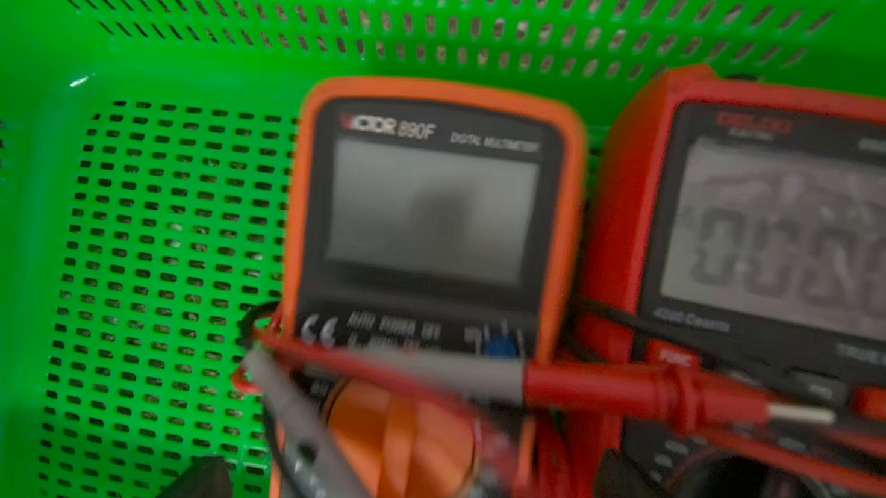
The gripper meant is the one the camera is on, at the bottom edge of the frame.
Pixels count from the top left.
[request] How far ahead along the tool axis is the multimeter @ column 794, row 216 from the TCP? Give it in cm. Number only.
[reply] 2.5
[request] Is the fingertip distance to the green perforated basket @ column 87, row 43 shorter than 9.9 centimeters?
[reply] no
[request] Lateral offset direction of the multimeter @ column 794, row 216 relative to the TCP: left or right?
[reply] right
